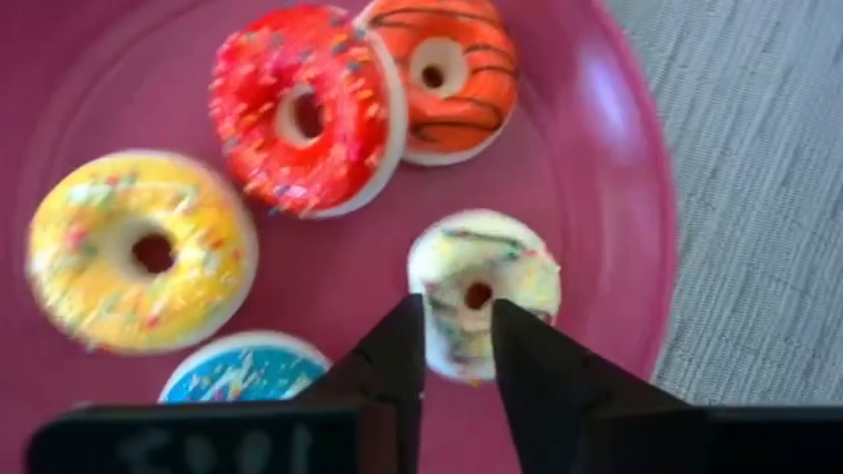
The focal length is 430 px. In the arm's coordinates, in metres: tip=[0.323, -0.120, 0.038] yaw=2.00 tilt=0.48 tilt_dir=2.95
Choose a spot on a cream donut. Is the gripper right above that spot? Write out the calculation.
Cream donut: at (481, 286)
Where the gripper would land: (452, 310)
Error right in the picture ≈ 0.009 m
Error up in the picture ≈ 0.007 m
Picture right, in the arm's axes = (cos(yaw), sin(yaw)) = (cos(2.00), sin(2.00)) = (-0.416, 0.909)
Picture up, in the arm's axes = (-sin(yaw), cos(yaw)) = (-0.909, -0.416)
Move = error right × picture right + error up × picture up = 0.009 × (-0.416, 0.909) + 0.007 × (-0.909, -0.416) = (-0.010, 0.005) m
Target = tip + move = (0.323, -0.120) + (-0.010, 0.005) = (0.313, -0.115) m
Distance to move = √((-0.010)² + 0.005²) = 0.011 m
Lined up (within 0.02 m)? 0.011 < 0.02, so yes
